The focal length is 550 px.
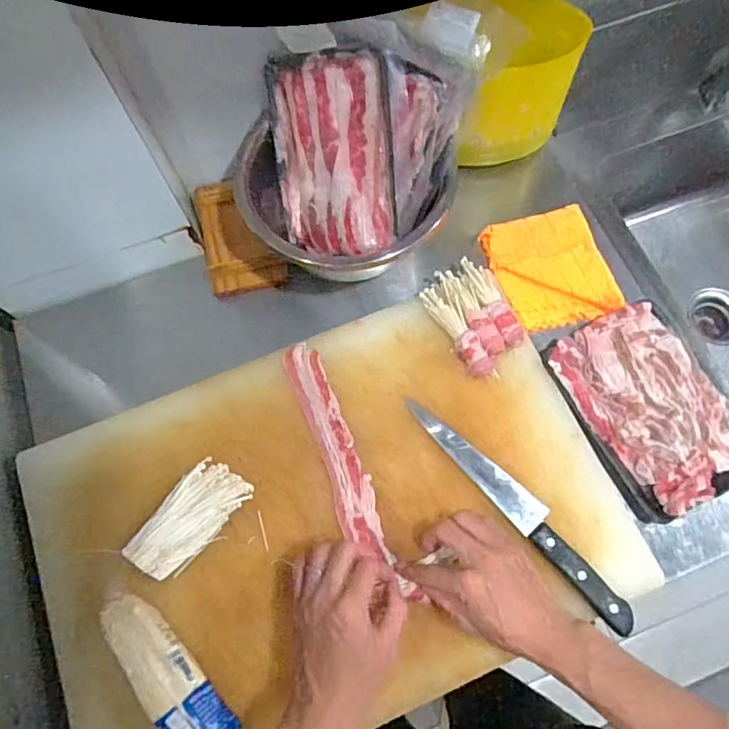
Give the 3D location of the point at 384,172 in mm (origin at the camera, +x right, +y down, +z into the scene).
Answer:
(23, -212, 606)

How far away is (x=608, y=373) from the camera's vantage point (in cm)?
61.7

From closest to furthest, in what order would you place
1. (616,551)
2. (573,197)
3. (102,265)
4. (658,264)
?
(616,551)
(102,265)
(573,197)
(658,264)

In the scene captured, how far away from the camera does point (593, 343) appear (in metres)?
0.63

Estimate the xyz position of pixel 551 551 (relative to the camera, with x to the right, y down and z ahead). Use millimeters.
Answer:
(186, 186, 546)

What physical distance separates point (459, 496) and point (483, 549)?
0.301ft

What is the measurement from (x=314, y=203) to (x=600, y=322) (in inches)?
14.41

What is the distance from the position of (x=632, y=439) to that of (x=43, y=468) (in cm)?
63.1

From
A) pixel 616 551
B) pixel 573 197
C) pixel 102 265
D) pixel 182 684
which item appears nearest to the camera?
pixel 182 684

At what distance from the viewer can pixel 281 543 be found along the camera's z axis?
22.47 inches

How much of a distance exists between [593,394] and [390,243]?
28.8cm

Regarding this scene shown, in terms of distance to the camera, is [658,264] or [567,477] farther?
[658,264]

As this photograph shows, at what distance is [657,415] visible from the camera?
592 millimetres

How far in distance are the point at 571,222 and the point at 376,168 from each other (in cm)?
26.7

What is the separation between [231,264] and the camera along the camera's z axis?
696 mm

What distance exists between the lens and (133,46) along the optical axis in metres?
0.57

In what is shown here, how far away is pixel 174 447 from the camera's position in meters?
0.60

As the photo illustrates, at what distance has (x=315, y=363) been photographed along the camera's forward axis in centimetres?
63.7

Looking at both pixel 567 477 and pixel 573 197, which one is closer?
pixel 567 477

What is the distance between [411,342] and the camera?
2.112ft

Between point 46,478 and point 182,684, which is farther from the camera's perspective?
point 46,478

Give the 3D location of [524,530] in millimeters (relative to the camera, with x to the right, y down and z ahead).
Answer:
(163, 169, 556)

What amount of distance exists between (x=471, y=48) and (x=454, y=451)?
1.370 ft
